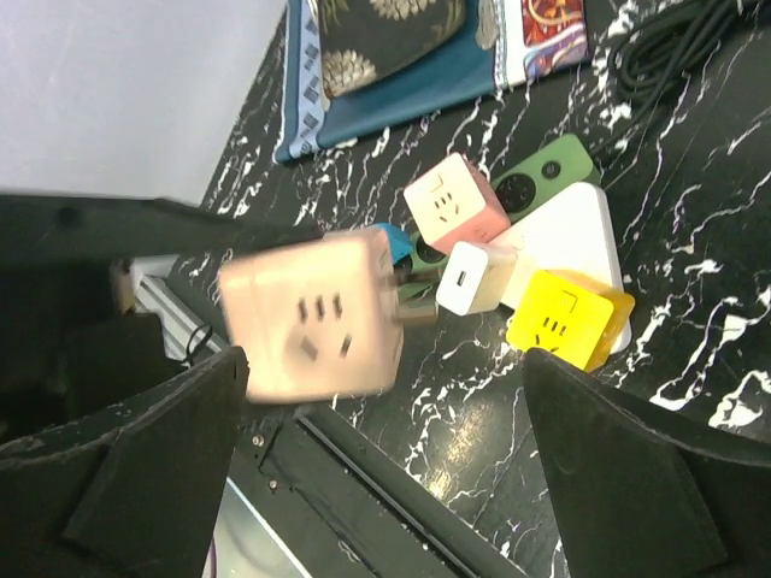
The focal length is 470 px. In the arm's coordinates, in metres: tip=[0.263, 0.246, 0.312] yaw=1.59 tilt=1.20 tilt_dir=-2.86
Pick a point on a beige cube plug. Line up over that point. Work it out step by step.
Beige cube plug: at (309, 307)
Going straight down, the gripper lands at: (586, 391)
Offset right in the picture ≈ -0.029 m
Offset up in the picture ≈ 0.019 m
Picture right, in the arm's axes = (cos(yaw), sin(yaw)) = (cos(1.59), sin(1.59)) = (-0.019, 1.000)
Picture up, in the arm's axes = (-sin(yaw), cos(yaw)) = (-1.000, -0.019)
Move = offset right × picture right + offset up × picture up = -0.029 × (-0.019, 1.000) + 0.019 × (-1.000, -0.019) = (-0.018, -0.029) m
Target = tip + move = (0.263, 0.246) + (-0.018, -0.029) = (0.245, 0.217) m
Distance to move = √((-0.018)² + (-0.029)²) = 0.034 m
Lined up before moving (within 0.02 m)? 0.034 ≥ 0.02, so no
